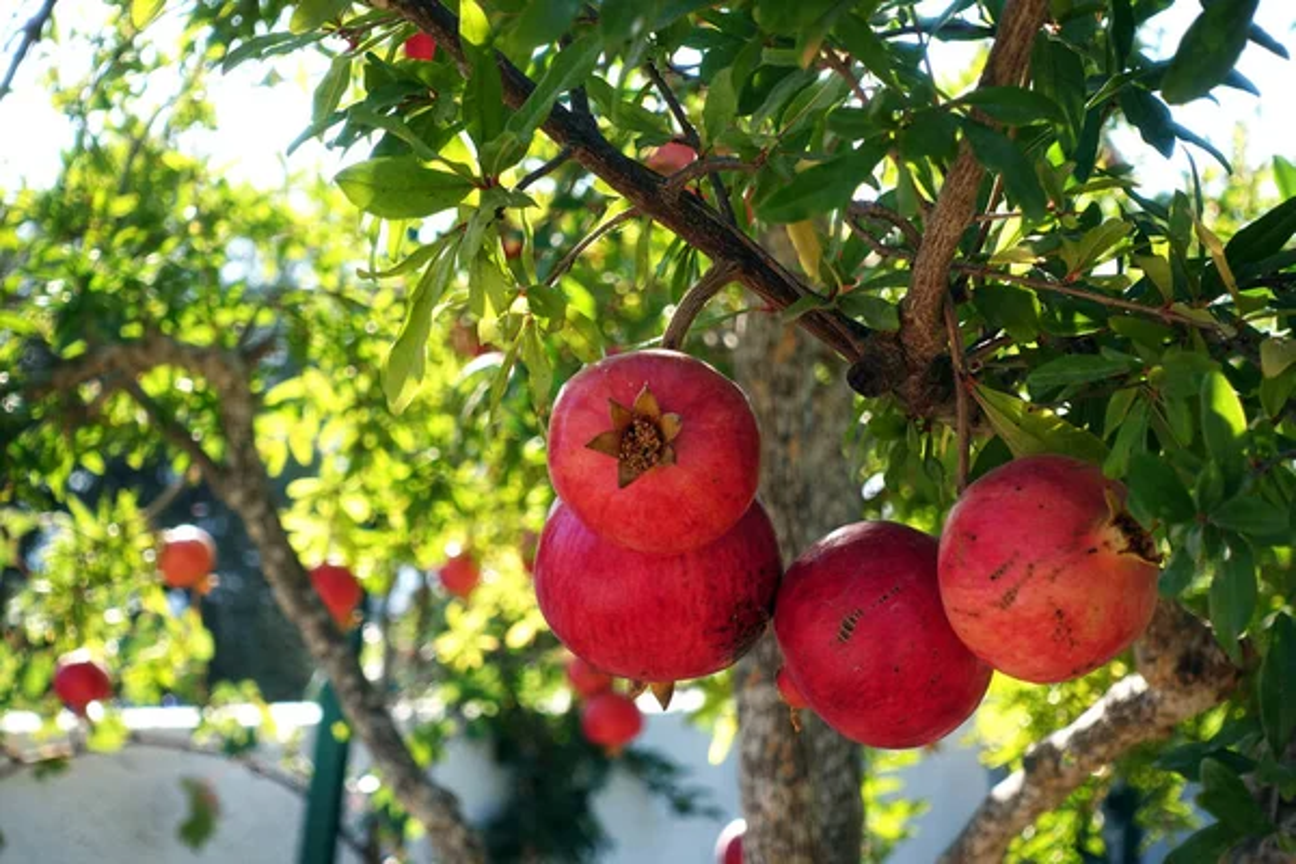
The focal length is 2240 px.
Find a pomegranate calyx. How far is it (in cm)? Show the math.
Location: (638, 437)
Edge pixels: (616, 482), (659, 405)
Size in pixels = sqrt((659 - 616)^2 + (482 - 405)^2) = 88 px
Real size: about 3.2 cm
Distance = focal length * real size / size in pixels = 2240 * 3.2 / 88 = 81.5 cm
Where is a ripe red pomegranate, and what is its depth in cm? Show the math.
Location: (657, 599)
Edge pixels: (536, 597), (772, 601)
Size in pixels = sqrt((772 - 536)^2 + (601 - 597)^2) = 236 px
Real size: about 9.0 cm
Distance = focal length * real size / size in pixels = 2240 * 9.0 / 236 = 85.4 cm
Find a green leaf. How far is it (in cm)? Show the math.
Location: (415, 331)
Edge pixels: (392, 411), (454, 236)
Size in pixels = sqrt((454 - 392)^2 + (411 - 236)^2) = 186 px
Real size: about 7.1 cm
Distance = focal length * real size / size in pixels = 2240 * 7.1 / 186 = 85.5 cm
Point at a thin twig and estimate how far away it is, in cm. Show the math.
Location: (960, 394)
Edge pixels: (949, 297), (966, 487)
Size in pixels = sqrt((966 - 949)^2 + (487 - 297)^2) = 191 px
Real size: about 7.2 cm
Distance = focal length * real size / size in pixels = 2240 * 7.2 / 191 = 84.4 cm
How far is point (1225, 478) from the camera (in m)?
0.75
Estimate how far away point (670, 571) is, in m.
0.85
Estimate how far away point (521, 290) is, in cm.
88.4
